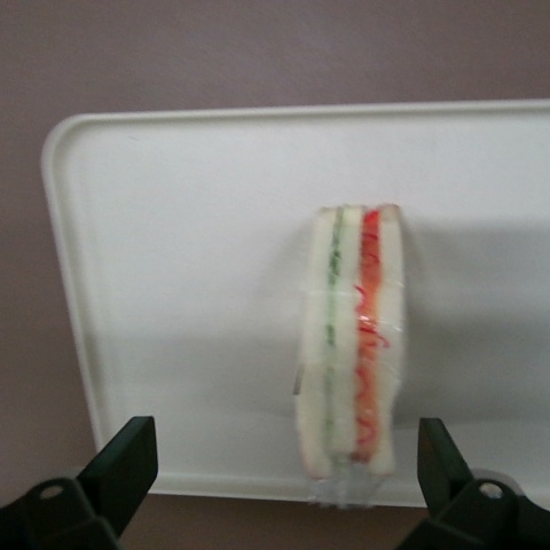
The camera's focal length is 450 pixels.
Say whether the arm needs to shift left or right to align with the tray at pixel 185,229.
left
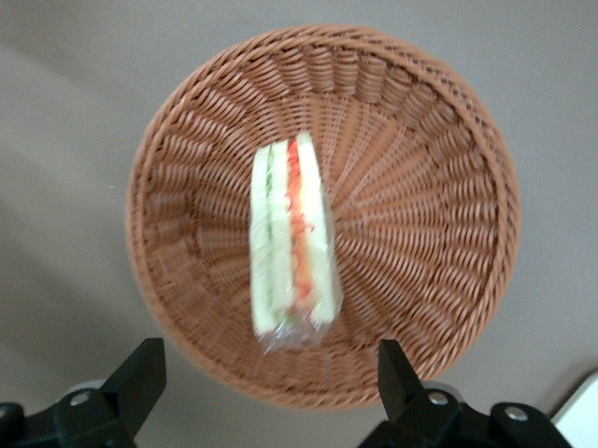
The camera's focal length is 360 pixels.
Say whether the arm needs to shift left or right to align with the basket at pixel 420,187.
right
